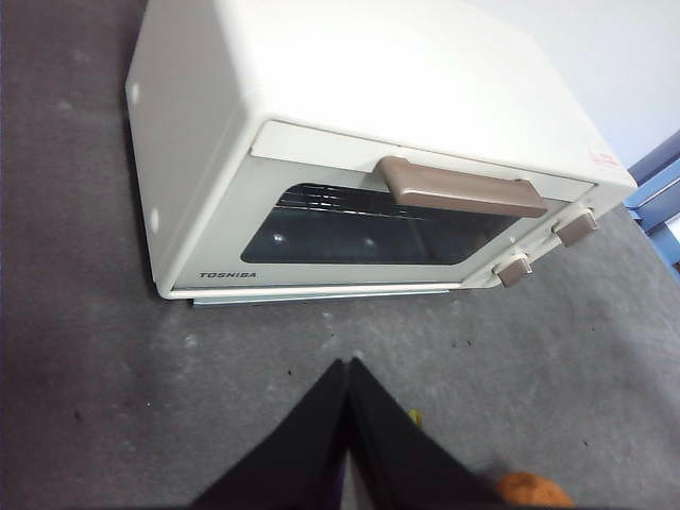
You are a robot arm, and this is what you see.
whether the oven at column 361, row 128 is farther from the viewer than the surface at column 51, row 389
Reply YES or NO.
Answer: NO.
